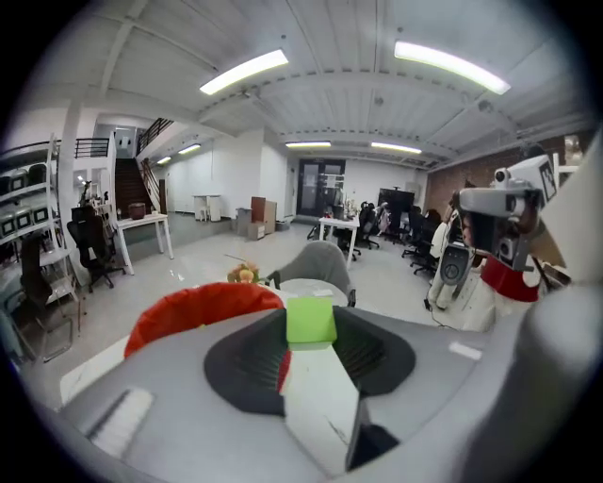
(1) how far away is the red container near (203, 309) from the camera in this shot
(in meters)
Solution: 0.18 m
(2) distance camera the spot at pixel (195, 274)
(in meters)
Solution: 1.71 m
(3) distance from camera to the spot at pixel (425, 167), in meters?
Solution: 3.60 m
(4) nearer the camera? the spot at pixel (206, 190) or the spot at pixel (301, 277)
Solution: the spot at pixel (301, 277)
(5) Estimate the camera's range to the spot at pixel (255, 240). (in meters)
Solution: 3.26 m
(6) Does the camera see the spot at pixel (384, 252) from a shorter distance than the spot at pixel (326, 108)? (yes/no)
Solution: no
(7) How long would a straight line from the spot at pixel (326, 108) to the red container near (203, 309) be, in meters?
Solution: 3.37 m
